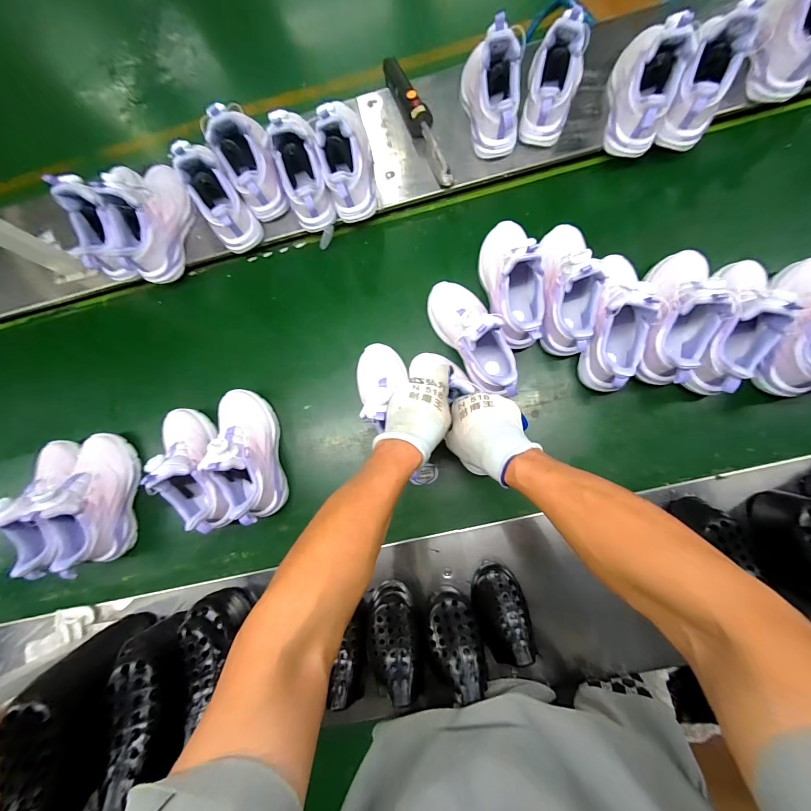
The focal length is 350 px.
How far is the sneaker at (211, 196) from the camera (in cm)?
57.3
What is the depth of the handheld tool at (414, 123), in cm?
60.5
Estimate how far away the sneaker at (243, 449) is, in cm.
55.3
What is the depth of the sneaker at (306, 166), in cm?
56.3
